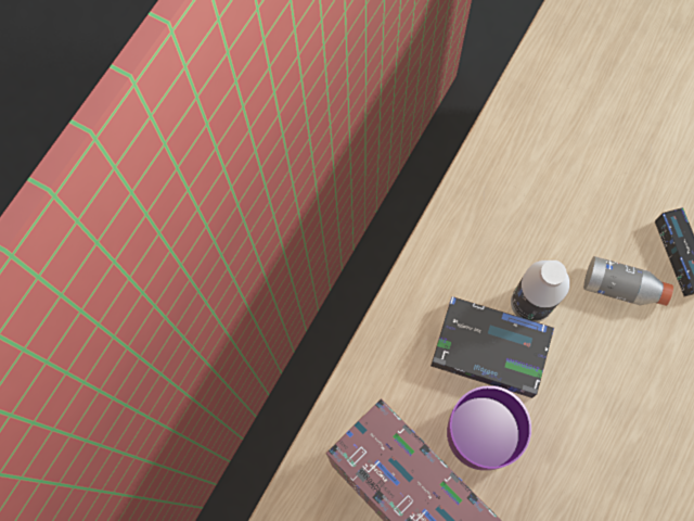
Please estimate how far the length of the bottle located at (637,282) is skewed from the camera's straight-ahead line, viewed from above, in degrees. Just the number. 70
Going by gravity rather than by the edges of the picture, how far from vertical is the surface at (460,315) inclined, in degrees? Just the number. 90
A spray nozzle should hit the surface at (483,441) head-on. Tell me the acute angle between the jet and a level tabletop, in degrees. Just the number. 90
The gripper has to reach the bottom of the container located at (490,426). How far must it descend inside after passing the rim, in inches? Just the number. 3
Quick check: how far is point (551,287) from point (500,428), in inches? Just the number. 8
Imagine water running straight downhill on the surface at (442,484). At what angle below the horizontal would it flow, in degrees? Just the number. 0
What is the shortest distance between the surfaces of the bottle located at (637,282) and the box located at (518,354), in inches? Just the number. 3
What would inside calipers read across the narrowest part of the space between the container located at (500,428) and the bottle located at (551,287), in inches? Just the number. 4
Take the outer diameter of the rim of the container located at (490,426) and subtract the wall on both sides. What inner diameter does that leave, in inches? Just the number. 4
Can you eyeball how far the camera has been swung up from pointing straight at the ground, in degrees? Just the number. 18
